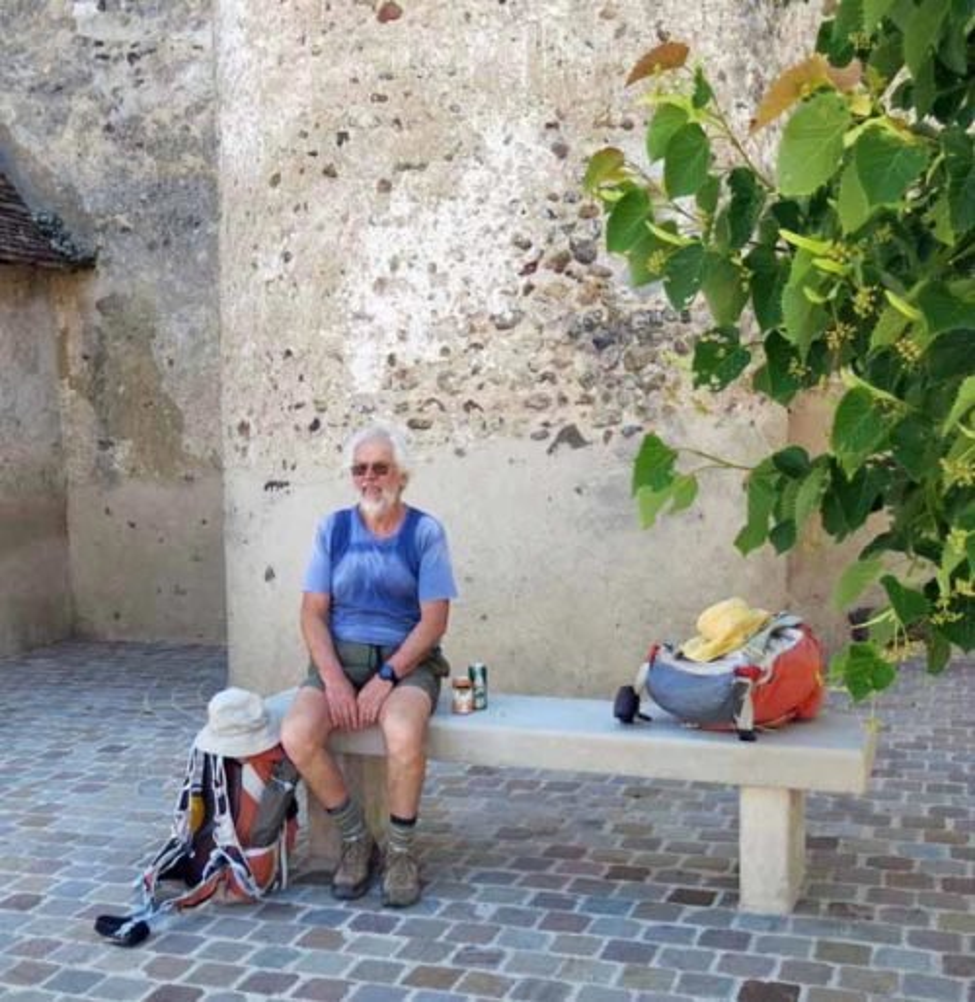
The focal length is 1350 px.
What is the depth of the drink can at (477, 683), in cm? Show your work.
Edges: (475, 662), (483, 710)
True span: about 16.6 cm
Apparent span = sqrt((483 - 475)^2 + (710 - 662)^2) = 49 px
Distance from the camera = focal length * true span / apparent span = 1350 * 16.6 / 49 = 457.3 cm
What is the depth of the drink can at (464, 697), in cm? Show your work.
Edges: (462, 676), (463, 714)
True span: about 13.0 cm
Apparent span = sqrt((463 - 462)^2 + (714 - 676)^2) = 38 px
Distance from the camera = focal length * true span / apparent span = 1350 * 13.0 / 38 = 461.8 cm
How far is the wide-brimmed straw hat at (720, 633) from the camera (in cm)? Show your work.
Edges: (685, 658), (758, 607)
True span: about 28.2 cm
Apparent span = sqrt((758 - 685)^2 + (658 - 607)^2) = 89 px
Distance from the camera = focal length * true span / apparent span = 1350 * 28.2 / 89 = 427.8 cm
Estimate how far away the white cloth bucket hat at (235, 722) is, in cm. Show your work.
Edges: (193, 742), (279, 742)
True span: about 27.5 cm
Apparent span = 279 - 193 = 86 px
Distance from the camera = focal length * true span / apparent span = 1350 * 27.5 / 86 = 431.7 cm
